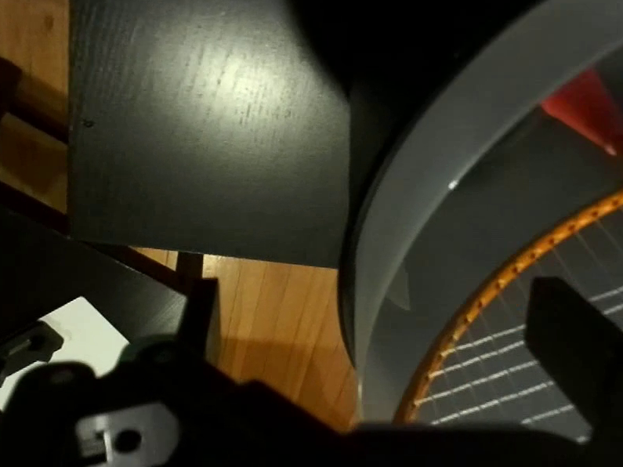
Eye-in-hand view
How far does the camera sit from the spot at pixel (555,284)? 6.1 inches
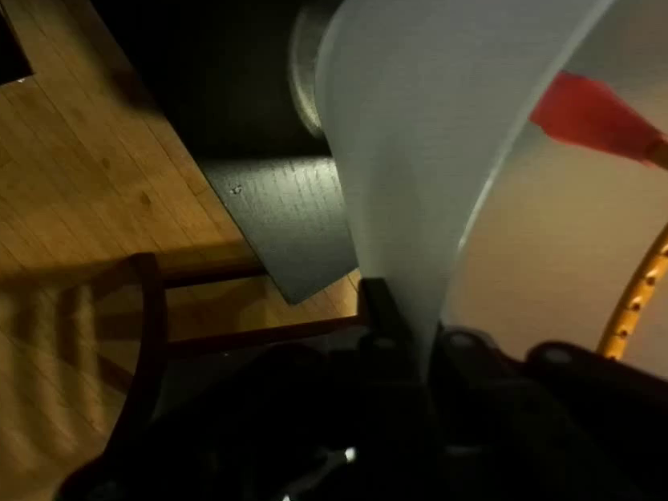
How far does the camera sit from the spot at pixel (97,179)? 45.0 inches
